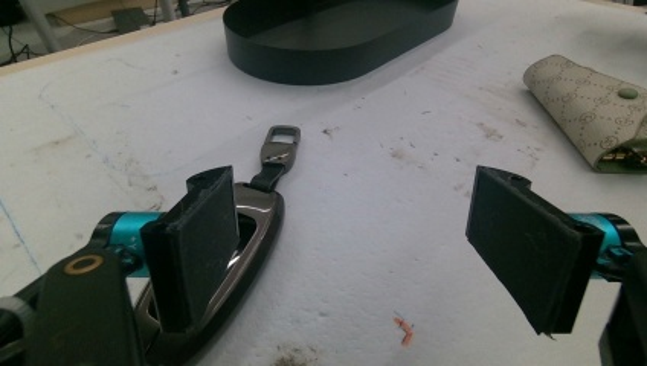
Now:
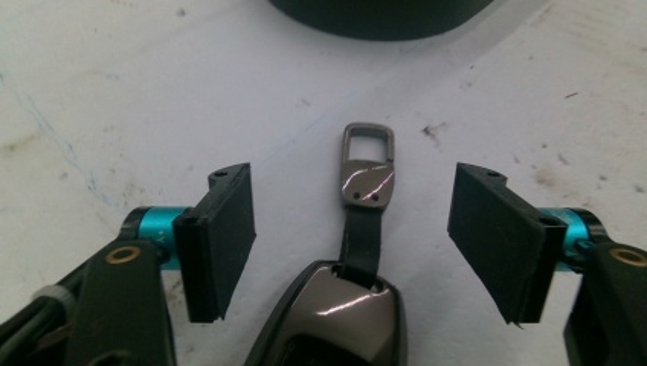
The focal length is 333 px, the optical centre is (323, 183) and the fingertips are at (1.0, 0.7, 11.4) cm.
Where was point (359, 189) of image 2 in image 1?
[270, 155]
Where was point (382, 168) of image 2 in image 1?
[288, 146]
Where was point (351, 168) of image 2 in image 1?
[268, 145]
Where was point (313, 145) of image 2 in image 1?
[250, 138]
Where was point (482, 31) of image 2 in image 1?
[375, 79]
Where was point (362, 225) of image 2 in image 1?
[269, 171]
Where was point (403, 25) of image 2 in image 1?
[318, 74]
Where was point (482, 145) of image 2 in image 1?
[360, 138]
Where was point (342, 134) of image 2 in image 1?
[268, 132]
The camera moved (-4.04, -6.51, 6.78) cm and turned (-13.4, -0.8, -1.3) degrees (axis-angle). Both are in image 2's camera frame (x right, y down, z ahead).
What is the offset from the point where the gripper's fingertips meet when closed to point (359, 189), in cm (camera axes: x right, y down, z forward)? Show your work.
Match in image 1: (270, 155)
Lens distortion: small
Corrected for the turn = (270, 155) rotated by (13.4, 0.8, 1.3) degrees = (274, 72)
Parallax in y = 72 − 189 = -117 px
Pixels from centre = 72 − 183 = -111 px
Depth = (focal length × move down − pixels from centre × move ahead) ÷ parallax = (333 × (-6.51) − (-111) × 6.78) ÷ (-117) = (-2167.83 − (-752.58)) ÷ (-117) = -1415.25 ÷ (-117) = 12.1 cm
Right of the camera = (x − centre x) × depth ÷ focal length = (359 − 323) × 12.1 ÷ 333 = 1.3 cm
Down from the camera = (y − centre y) × depth ÷ focal length = (189 − 183) × 12.1 ÷ 333 = 0.2 cm
Offset = (right, down, depth) − fingertips = (1.3, 0.2, 12.1) − (1.0, 0.7, 11.4) = (0.3, -0.5, 0.7) cm
Would closing now pinch that exact spot? maybe
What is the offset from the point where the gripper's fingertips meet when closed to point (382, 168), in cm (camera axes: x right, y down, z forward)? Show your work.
Match in image 1: (288, 146)
Lens distortion: small
Corrected for the turn = (288, 146) rotated by (13.4, 0.8, 1.3) degrees = (293, 63)
Parallax in y = 63 − 168 = -105 px
Pixels from centre = 63 − 183 = -120 px
Depth = (focal length × move down − pixels from centre × move ahead) ÷ parallax = (333 × (-6.51) − (-120) × 6.78) ÷ (-105) = (-2167.83 − (-813.6)) ÷ (-105) = -1354.23 ÷ (-105) = 12.9 cm
Right of the camera = (x − centre x) × depth ÷ focal length = (382 − 323) × 12.9 ÷ 333 = 2.3 cm
Down from the camera = (y − centre y) × depth ÷ focal length = (168 − 183) × 12.9 ÷ 333 = -0.6 cm
Offset = (right, down, depth) − fingertips = (2.3, -0.6, 12.9) − (1.0, 0.7, 11.4) = (1.3, -1.3, 1.5) cm
Would closing now pinch that exact spot? no
